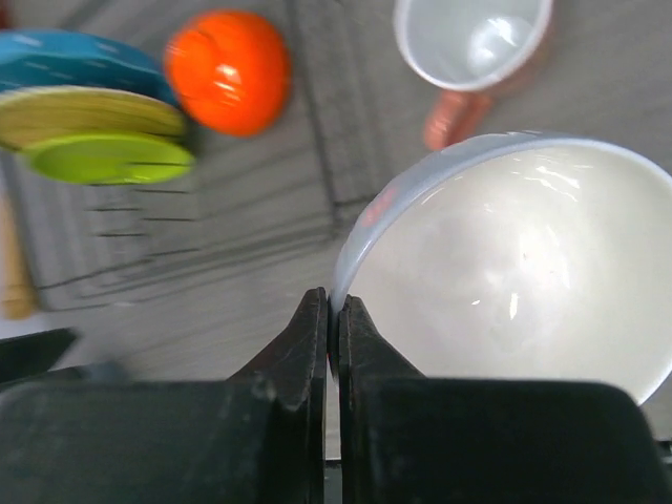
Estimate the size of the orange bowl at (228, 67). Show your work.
True size ≈ 10.4 cm
Edges: (189, 113), (274, 28)
Size in the image = √((274 − 189)² + (113 − 28)²) = 120 px
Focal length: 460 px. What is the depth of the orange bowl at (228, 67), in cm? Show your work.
Depth = focal length × true size ÷ size in the image = 460 × 10.4 ÷ 120 = 39.9 cm
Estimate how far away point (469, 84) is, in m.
0.247
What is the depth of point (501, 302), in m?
0.184
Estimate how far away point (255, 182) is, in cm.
45.6
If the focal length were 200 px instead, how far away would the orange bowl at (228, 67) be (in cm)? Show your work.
Depth = focal length × true size ÷ size in the image = 200 × 10.4 ÷ 120 = 17.3 cm
